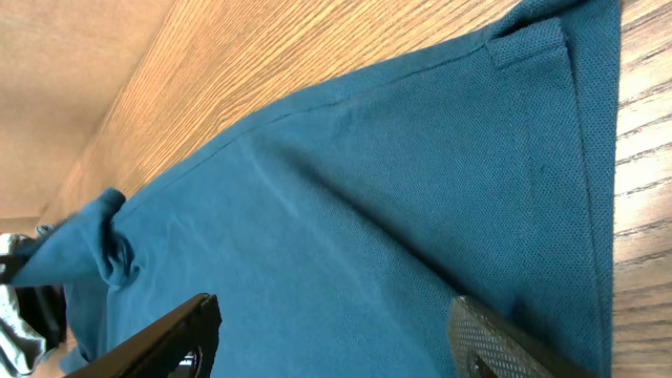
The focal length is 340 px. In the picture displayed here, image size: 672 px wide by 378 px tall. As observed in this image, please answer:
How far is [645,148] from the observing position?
11.5 centimetres

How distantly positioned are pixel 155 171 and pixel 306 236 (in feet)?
0.83

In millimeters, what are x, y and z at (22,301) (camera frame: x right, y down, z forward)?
(-546, 201, 594)

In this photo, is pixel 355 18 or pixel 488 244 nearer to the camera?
pixel 488 244

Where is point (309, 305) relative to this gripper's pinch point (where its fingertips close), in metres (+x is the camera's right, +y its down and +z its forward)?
(-0.015, 0.039, 0.118)

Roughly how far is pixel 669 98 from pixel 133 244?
1.490ft

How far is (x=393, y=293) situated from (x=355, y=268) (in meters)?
0.03

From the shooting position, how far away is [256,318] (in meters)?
0.25

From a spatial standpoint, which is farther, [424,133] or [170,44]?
[170,44]

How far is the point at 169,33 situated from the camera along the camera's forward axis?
37.3cm

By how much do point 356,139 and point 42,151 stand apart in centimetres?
64.5

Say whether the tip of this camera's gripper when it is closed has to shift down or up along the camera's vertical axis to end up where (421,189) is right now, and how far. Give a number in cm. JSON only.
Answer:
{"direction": "up", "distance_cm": 3.4}

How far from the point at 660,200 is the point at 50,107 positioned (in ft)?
2.10

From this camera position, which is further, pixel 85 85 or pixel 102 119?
pixel 102 119

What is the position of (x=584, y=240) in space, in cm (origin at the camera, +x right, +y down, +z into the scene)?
(9.1, 1.9, 12.2)

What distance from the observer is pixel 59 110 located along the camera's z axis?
492 mm

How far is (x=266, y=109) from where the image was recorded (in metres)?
0.24

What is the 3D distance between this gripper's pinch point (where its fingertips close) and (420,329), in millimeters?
76

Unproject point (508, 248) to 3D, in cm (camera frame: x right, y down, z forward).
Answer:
(7.2, 2.5, 13.8)

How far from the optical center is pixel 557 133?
5.04 inches

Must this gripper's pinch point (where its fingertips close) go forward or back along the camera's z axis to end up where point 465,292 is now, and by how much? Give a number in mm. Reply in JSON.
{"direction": "forward", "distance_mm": 54}

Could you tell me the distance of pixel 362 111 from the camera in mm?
189

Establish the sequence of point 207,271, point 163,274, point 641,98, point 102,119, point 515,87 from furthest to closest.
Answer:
point 102,119
point 163,274
point 207,271
point 515,87
point 641,98

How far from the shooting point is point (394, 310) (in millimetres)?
163

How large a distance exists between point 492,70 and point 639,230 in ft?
0.26

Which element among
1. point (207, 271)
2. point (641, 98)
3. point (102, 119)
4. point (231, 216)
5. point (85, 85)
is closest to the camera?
point (641, 98)

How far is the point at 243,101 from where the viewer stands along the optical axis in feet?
0.90
